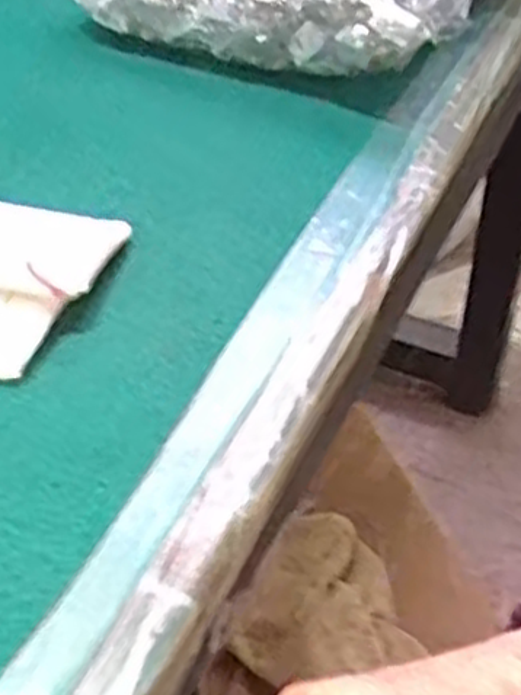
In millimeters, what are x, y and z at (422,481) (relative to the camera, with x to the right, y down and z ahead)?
(187, 155, 1197)

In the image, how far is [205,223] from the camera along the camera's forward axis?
56.0 cm

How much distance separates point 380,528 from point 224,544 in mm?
532

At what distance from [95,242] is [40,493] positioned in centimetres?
15.0

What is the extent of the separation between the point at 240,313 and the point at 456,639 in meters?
0.49

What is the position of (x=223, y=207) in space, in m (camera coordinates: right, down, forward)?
(-0.021, -0.079, 0.570)

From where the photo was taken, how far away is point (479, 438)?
1.22 meters

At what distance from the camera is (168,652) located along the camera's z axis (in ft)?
1.25

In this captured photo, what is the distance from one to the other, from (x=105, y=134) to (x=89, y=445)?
255 millimetres

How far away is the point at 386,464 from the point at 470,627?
0.522 feet

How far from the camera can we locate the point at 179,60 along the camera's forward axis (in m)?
0.69

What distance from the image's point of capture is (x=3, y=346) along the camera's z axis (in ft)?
1.57

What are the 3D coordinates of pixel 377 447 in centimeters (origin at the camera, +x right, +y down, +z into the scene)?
(10.9, 9.2, 96.0)

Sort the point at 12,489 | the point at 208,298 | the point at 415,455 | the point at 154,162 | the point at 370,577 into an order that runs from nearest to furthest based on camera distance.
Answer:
the point at 12,489
the point at 208,298
the point at 154,162
the point at 370,577
the point at 415,455

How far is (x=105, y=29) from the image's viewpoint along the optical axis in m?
0.71

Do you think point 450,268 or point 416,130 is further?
point 450,268

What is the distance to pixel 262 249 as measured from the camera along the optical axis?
1.799ft

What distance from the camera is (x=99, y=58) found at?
693mm

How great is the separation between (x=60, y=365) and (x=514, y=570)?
0.75 meters

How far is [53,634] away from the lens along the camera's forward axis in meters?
0.38

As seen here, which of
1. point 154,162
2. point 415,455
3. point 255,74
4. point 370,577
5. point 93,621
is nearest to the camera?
point 93,621

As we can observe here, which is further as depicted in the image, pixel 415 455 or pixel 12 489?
pixel 415 455

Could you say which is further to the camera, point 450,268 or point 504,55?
point 450,268
